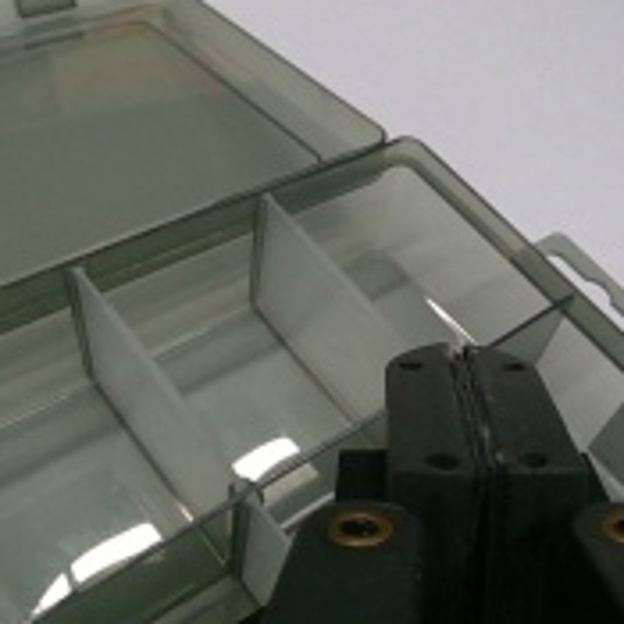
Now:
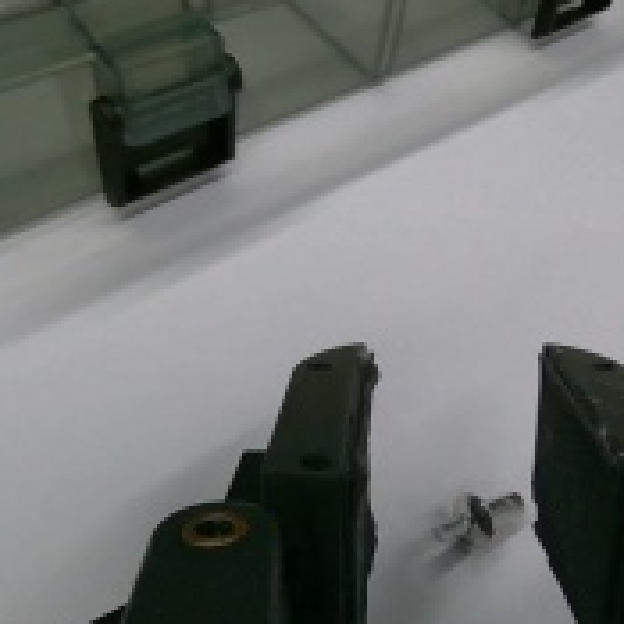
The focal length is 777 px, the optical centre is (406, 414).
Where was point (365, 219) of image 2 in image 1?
out of view
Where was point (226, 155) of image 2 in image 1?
out of view
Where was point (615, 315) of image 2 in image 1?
out of view
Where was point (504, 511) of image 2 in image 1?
out of view
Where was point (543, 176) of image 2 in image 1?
out of view
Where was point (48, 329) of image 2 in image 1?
out of view
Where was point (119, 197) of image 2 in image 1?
out of view
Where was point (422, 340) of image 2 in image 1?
out of view
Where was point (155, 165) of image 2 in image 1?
out of view
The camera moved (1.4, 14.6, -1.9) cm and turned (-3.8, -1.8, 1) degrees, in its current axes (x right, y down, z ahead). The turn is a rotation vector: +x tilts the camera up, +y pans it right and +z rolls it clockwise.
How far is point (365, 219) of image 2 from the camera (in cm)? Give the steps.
Same point in image 1: out of view, so can't triangulate
Depth: about 16.2 cm
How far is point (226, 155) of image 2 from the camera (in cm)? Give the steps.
Same point in image 1: out of view, so can't triangulate
Depth: about 15.4 cm
